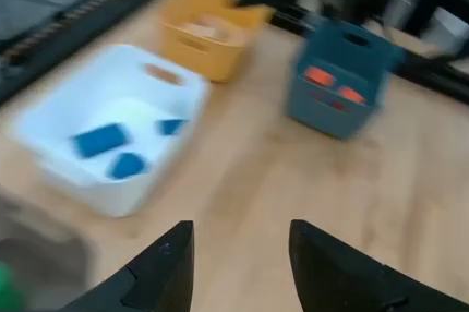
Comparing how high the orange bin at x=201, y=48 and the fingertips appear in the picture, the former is higher.
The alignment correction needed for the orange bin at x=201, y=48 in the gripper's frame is 29 mm left and 54 mm up.
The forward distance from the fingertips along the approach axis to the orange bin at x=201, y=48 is 445 mm.
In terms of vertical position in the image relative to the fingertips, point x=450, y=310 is further down.
